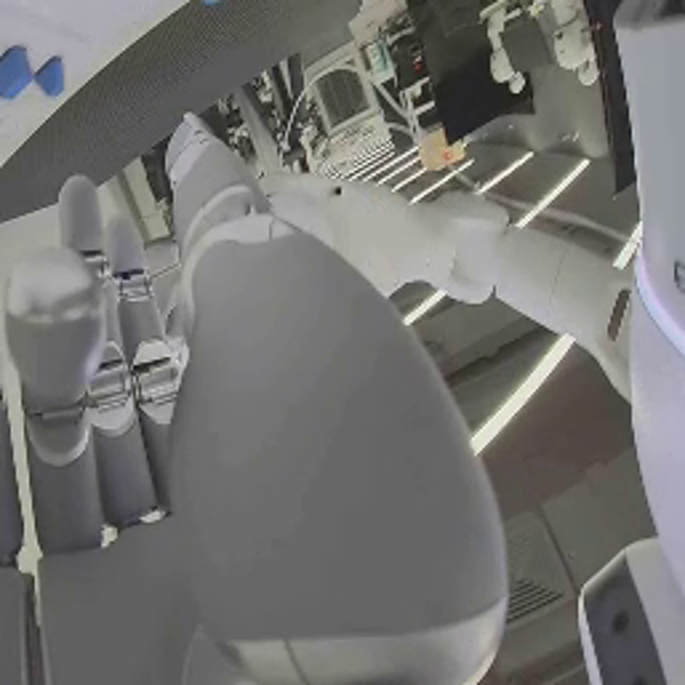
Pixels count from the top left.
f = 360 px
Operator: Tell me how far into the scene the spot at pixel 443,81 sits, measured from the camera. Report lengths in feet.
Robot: 8.1 ft
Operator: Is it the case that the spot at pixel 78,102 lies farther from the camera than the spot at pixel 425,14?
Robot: no
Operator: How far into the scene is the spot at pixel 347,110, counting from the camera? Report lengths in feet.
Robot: 7.9 ft
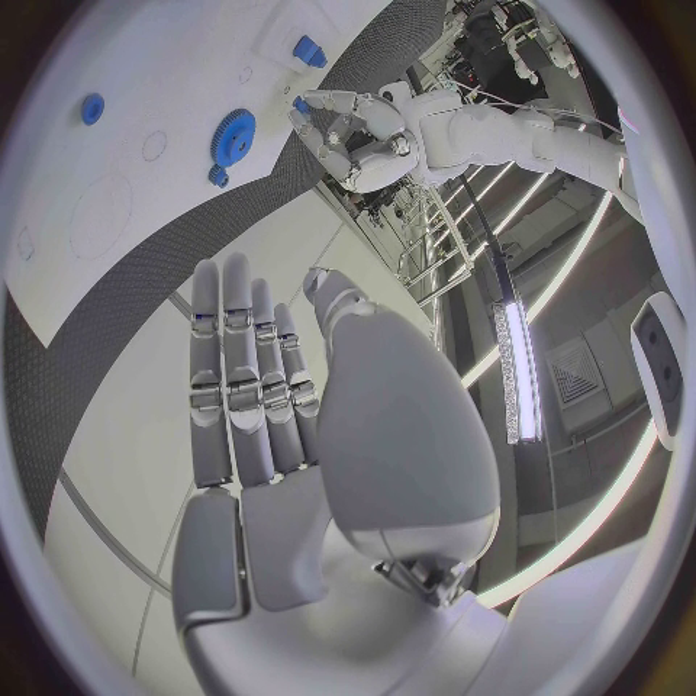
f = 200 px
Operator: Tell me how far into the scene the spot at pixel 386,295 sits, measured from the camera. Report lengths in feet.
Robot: 3.7 ft
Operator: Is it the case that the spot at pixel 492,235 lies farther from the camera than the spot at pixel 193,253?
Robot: yes
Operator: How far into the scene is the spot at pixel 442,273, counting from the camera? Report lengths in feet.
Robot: 8.4 ft
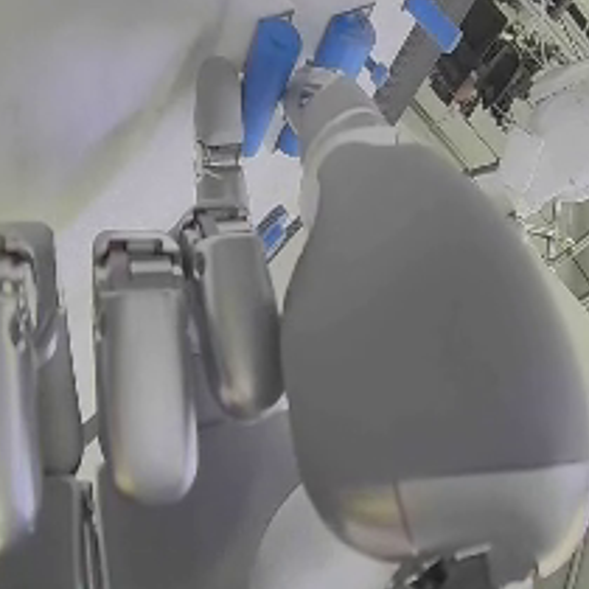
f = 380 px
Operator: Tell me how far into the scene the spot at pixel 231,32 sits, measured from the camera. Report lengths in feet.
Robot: 0.4 ft
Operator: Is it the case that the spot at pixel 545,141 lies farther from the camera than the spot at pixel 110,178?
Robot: yes
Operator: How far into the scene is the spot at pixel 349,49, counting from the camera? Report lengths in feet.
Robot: 0.4 ft
